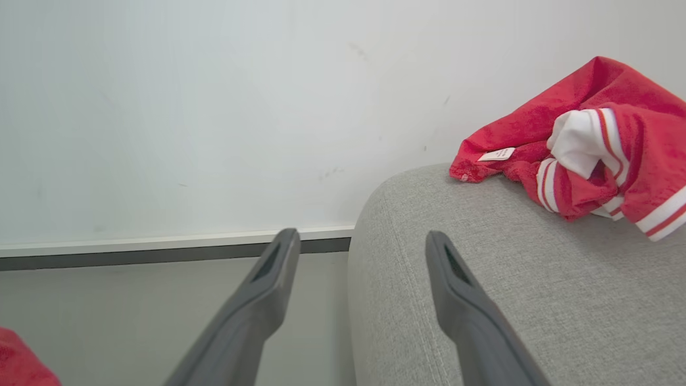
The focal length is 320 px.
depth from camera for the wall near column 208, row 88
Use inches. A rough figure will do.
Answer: I'd say 22 inches.
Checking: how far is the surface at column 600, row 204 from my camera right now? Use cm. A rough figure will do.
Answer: Around 22 centimeters.
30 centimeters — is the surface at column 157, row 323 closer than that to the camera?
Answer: no
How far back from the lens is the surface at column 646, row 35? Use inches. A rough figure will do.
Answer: The surface at column 646, row 35 sits about 21 inches away.
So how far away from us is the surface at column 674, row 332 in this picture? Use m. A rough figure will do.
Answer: Maybe 0.16 meters.
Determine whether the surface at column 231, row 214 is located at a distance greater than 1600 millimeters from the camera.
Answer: no
